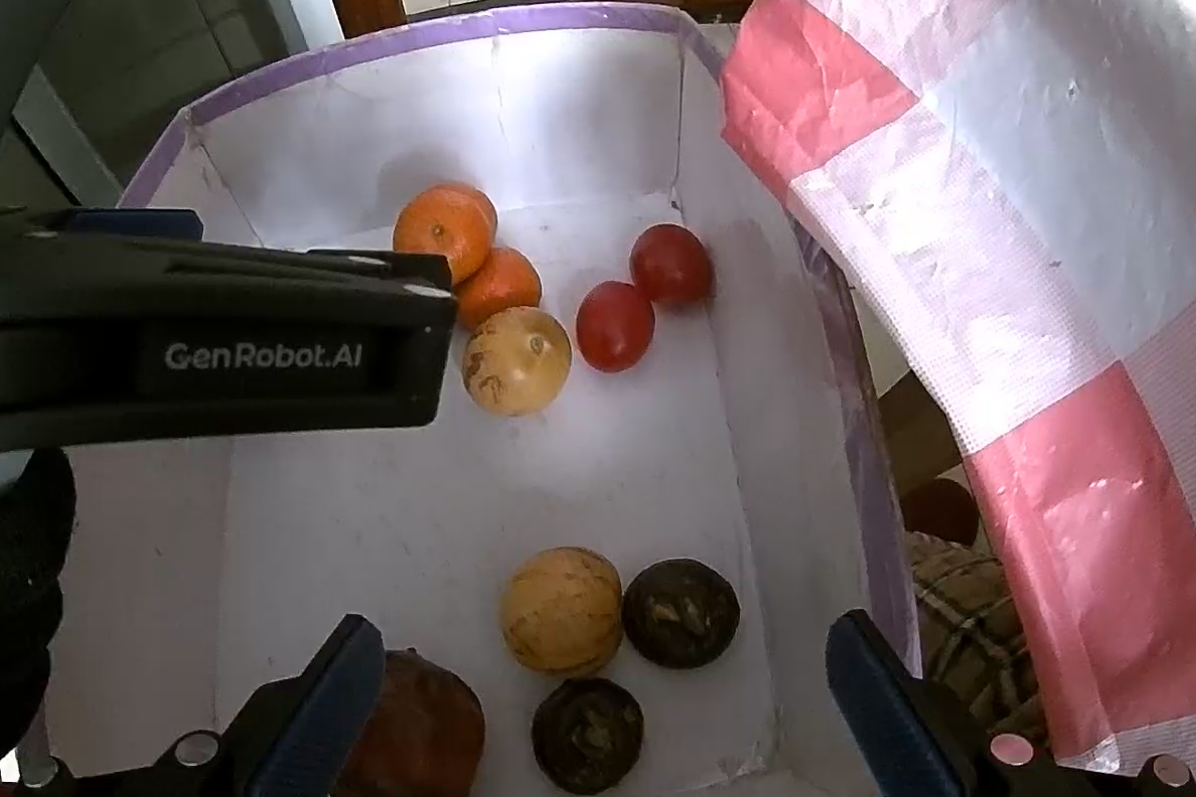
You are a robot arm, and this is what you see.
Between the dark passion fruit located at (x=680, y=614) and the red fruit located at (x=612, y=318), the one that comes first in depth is the dark passion fruit.
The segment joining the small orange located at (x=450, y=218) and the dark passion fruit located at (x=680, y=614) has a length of 0.177 m.
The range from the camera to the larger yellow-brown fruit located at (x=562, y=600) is 0.206 m.
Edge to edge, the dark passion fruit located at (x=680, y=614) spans 0.041 m.
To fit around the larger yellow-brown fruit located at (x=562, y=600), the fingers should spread 0.042 m.
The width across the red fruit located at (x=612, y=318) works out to 0.032 m.
